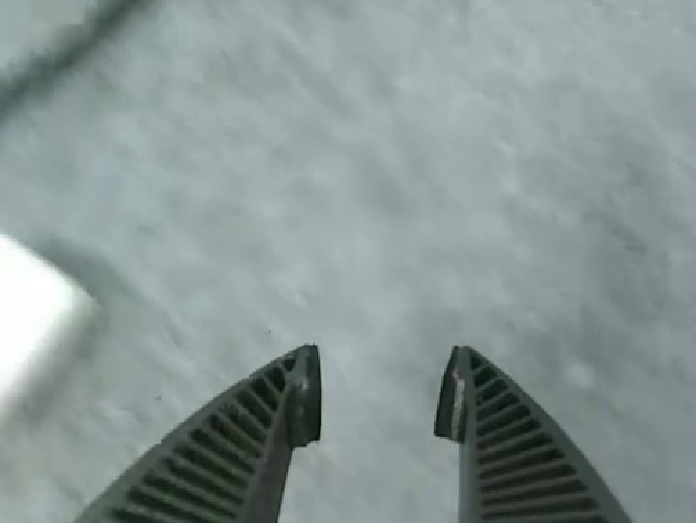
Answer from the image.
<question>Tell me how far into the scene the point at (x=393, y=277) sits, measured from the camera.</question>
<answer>20.1 cm</answer>
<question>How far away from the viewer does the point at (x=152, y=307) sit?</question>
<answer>19.1 cm</answer>
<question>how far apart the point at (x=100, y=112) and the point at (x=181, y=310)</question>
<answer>6.7 cm</answer>
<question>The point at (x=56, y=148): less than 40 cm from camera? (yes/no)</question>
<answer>yes</answer>
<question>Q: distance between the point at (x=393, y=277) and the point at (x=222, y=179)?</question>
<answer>6.3 cm</answer>
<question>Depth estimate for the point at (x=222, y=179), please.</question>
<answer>19.9 cm</answer>
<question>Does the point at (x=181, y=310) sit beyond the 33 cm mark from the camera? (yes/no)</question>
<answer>no</answer>
